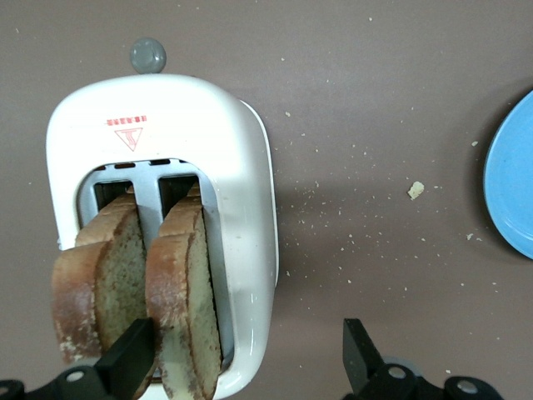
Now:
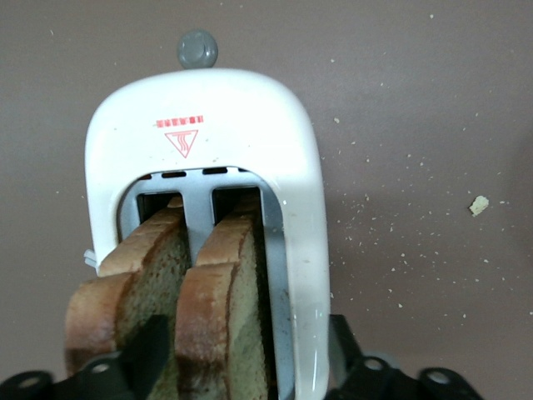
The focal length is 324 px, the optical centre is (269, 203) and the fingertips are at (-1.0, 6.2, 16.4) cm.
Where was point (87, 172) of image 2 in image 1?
[48, 164]
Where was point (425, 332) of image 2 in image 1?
[372, 304]
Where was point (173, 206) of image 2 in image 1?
[130, 191]
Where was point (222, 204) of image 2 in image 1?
[175, 190]
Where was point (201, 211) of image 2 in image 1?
[149, 196]
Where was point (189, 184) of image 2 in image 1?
[138, 174]
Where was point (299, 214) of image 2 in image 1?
[231, 198]
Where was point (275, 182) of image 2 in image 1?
[210, 171]
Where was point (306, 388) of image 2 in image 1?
[244, 349]
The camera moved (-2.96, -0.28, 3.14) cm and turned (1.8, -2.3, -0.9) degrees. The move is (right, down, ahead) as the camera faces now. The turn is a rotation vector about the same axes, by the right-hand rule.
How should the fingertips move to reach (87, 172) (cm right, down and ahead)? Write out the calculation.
Match in image 1: (48, 164)
Lens distortion: small
With the camera's turn undone = (48, 164) rotated by (-1.8, 2.3, 0.9) degrees = (68, 172)
Shift in x = 68 − 87 = -19 px
Pixels from centre = 68 − 269 = -201 px
Depth = (focal length × move right − pixels from centre × move ahead) ÷ shift = (324 × (-2.96) − (-201) × 3.14) ÷ (-19) = (-959.04 − (-631.14)) ÷ (-19) = -327.9 ÷ (-19) = 17.3 cm
Right of the camera = (x − centre x) × depth ÷ focal length = (87 − 269) × 17.3 ÷ 324 = -9.7 cm
Down from the camera = (y − centre y) × depth ÷ focal length = (172 − 203) × 17.3 ÷ 324 = -1.7 cm
Offset = (right, down, depth) − fingertips = (-9.7, -1.7, 17.3) − (-1.0, 6.2, 16.4) = (-8.7, -7.9, 0.9) cm
Would closing now pinch that exact spot? no
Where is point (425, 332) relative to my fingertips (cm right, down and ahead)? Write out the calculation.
Match in image 1: (372, 304)
Lens distortion: small
With the camera's turn undone = (372, 304) rotated by (-1.8, 2.3, 0.9) degrees = (386, 319)
Shift in x = 386 − 425 = -39 px
Pixels from centre = 386 − 269 = 117 px
Depth = (focal length × move right − pixels from centre × move ahead) ÷ shift = (324 × (-2.96) − 117 × 3.14) ÷ (-39) = (-959.04 − 367.38) ÷ (-39) = -1326.42 ÷ (-39) = 34.0 cm
Right of the camera ≈ 16.7 cm
Down from the camera ≈ 13.7 cm
Offset = (right, down, depth) − fingertips = (16.7, 13.7, 34.0) − (-1.0, 6.2, 16.4) = (17.7, 7.5, 17.6) cm
Would closing now pinch that exact spot? no
